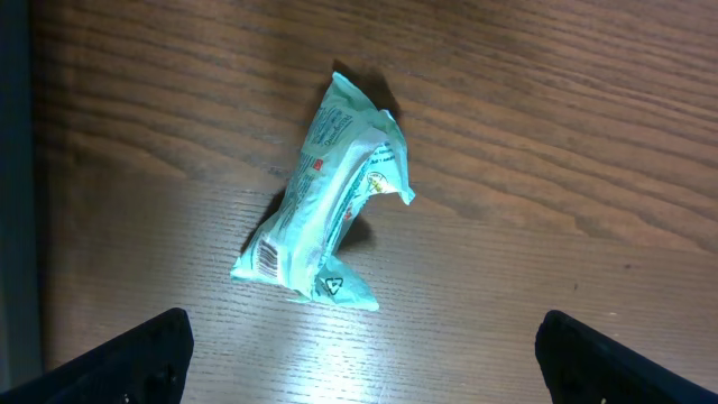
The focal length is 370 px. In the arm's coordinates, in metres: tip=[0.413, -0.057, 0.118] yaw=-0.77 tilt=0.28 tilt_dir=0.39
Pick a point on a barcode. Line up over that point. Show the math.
Barcode: pixel (267, 251)
Going straight down, the gripper lands at: (340, 239)
Gap right in the picture ≈ -0.035 m
Gap up in the picture ≈ -0.008 m
Picture right, in the arm's axes = (cos(yaw), sin(yaw)) = (cos(-0.77), sin(-0.77)) = (0.718, -0.696)
Picture up, in the arm's axes = (-sin(yaw), cos(yaw)) = (0.696, 0.718)
Move = gap right * picture right + gap up * picture up = -0.035 * (0.718, -0.696) + (-0.008) * (0.696, 0.718) = (-0.031, 0.019) m
Goal = tip + move = (0.413, -0.057) + (-0.031, 0.019) = (0.382, -0.038) m
Distance to move = sqrt((-0.031)^2 + 0.019^2) = 0.036 m
Already lined up (within 0.02 m)? 0.036 >= 0.02, so no
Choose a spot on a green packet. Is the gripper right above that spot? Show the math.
Green packet: pixel (352, 167)
Going straight down, the gripper lands at: (340, 239)
Gap right in the picture ≈ 0.005 m
Gap up in the picture ≈ 0.035 m
Picture right, in the arm's axes = (cos(yaw), sin(yaw)) = (cos(-0.77), sin(-0.77)) = (0.718, -0.696)
Picture up, in the arm's axes = (-sin(yaw), cos(yaw)) = (0.696, 0.718)
Move = gap right * picture right + gap up * picture up = 0.005 * (0.718, -0.696) + 0.035 * (0.696, 0.718) = (0.028, 0.022) m
Goal = tip + move = (0.413, -0.057) + (0.028, 0.022) = (0.441, -0.035) m
Distance to move = sqrt(0.028^2 + 0.022^2) = 0.036 m
Lined up (within 0.02 m)? 0.036 >= 0.02, so no
